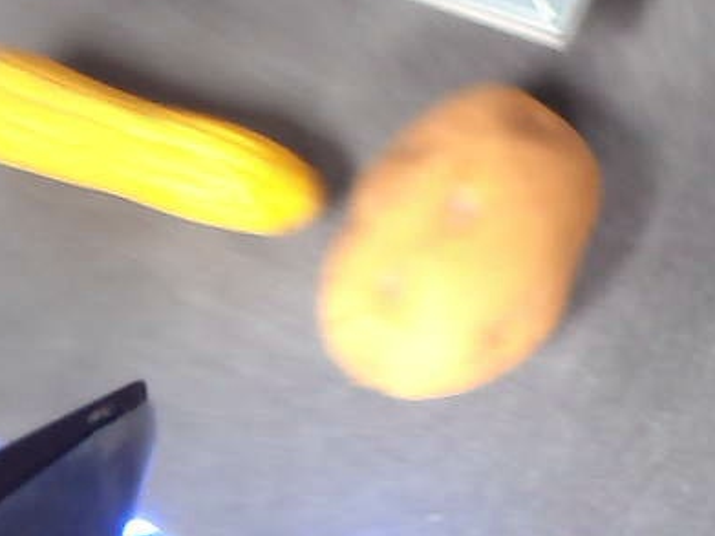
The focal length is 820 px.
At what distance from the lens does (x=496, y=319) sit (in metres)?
0.21

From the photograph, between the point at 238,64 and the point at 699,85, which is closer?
the point at 699,85

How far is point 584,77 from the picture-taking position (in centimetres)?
25.0

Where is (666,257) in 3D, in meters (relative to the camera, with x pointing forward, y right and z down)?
(0.240, 0.093, -0.003)

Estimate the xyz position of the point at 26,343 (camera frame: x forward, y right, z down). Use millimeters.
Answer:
(319, -120, 27)

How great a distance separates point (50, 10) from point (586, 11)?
198 mm

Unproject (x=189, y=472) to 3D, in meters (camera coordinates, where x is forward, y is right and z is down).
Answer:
(0.295, -0.057, 0.070)

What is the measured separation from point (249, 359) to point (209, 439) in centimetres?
3.1

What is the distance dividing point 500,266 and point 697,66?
0.10 meters

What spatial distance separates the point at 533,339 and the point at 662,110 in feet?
0.28

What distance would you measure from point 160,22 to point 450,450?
7.15 inches

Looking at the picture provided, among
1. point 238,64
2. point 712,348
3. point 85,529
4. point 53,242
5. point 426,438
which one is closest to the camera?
point 85,529

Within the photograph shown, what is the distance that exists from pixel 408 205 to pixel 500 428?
87mm

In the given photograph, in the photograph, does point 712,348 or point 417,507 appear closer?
point 712,348

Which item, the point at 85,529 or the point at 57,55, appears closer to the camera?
the point at 85,529

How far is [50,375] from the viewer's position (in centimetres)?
31.5

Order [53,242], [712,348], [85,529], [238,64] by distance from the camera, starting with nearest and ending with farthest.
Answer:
[85,529] → [712,348] → [238,64] → [53,242]

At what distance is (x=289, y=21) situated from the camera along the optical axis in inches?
11.25

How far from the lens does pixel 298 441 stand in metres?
0.28

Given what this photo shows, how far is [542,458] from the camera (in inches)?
9.96

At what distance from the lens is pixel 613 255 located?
0.25 metres

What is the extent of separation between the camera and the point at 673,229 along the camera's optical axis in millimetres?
240

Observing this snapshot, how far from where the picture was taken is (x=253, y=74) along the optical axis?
290mm
